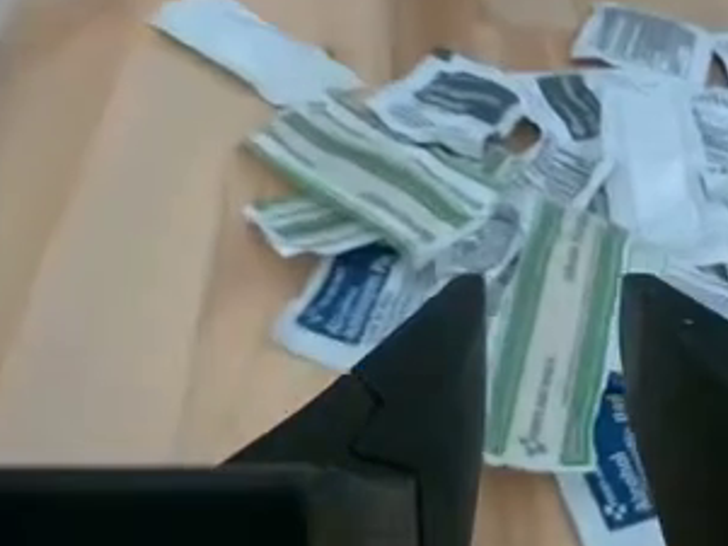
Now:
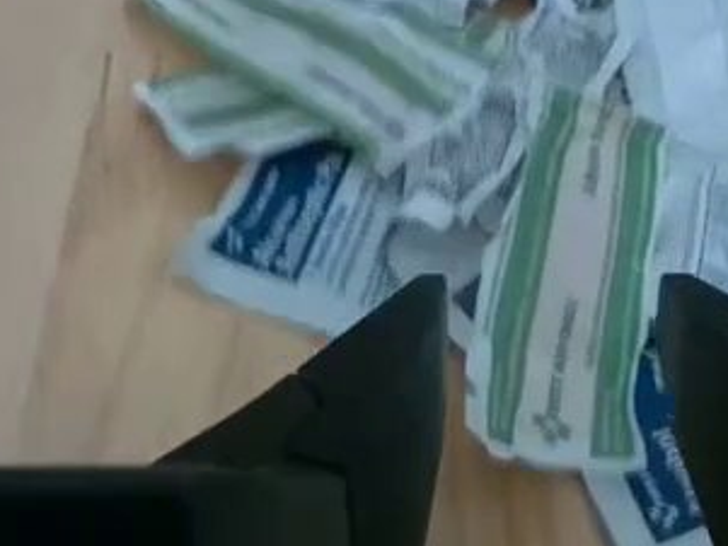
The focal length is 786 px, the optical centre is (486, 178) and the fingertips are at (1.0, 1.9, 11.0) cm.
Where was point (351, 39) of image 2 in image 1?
[396, 171]
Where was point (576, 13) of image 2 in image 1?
[571, 142]
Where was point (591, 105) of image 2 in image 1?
[572, 215]
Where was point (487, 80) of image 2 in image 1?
[495, 199]
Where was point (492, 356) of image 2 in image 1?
[493, 394]
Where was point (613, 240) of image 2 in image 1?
[584, 313]
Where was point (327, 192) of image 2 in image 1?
[379, 282]
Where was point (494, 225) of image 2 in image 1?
[496, 303]
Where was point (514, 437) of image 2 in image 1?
[505, 450]
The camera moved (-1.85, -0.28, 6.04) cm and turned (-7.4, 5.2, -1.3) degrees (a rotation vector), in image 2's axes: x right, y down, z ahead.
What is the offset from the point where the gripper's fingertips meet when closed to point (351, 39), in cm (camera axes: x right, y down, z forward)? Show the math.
Same point in image 1: (396, 171)
Lens distortion: small
Without the rotation = (396, 171) rotated by (7.4, -5.2, 1.3) degrees = (323, 65)
Shift in x = 323 − 351 = -28 px
Pixels from centre = 323 − 486 = -163 px
Depth = (focal length × move right − pixels from centre × move ahead) / shift = (786 × (-1.85) − (-163) × 6.04) / (-28) = (-1454.1 − (-984.52)) / (-28) = -469.58 / (-28) = 16.8 cm
Right of the camera = (x − centre x) × depth / focal length = (351 − 486) × 16.8 / 786 = -2.9 cm
Down from the camera = (y − centre y) × depth / focal length = (39 − 178) × 16.8 / 786 = -3.0 cm
From the fingertips = (right, down, depth) − fingertips = (-2.9, -3.0, 16.8) − (1.0, 1.9, 11.0) = (-3.9, -4.9, 5.8) cm
Would the fingertips close on that exact spot? no
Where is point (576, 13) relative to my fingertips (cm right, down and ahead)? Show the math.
Same point in image 1: (571, 142)
Lens distortion: small
Without the rotation = (571, 142) rotated by (7.4, -5.2, 1.3) degrees = (502, 41)
Shift in x = 502 − 576 = -74 px
Pixels from centre = 502 − 486 = 16 px
Depth = (focal length × move right − pixels from centre × move ahead) / shift = (786 × (-1.85) − 16 × 6.04) / (-74) = (-1454.1 − 96.64) / (-74) = -1550.74 / (-74) = 21.0 cm
Right of the camera = (x − centre x) × depth / focal length = (576 − 486) × 21.0 / 786 = 2.4 cm
Down from the camera = (y − centre y) × depth / focal length = (13 − 178) × 21.0 / 786 = -4.4 cm
From the fingertips = (right, down, depth) − fingertips = (2.4, -4.4, 21.0) − (1.0, 1.9, 11.0) = (1.4, -6.3, 10.0) cm
Would the fingertips close on that exact spot? no
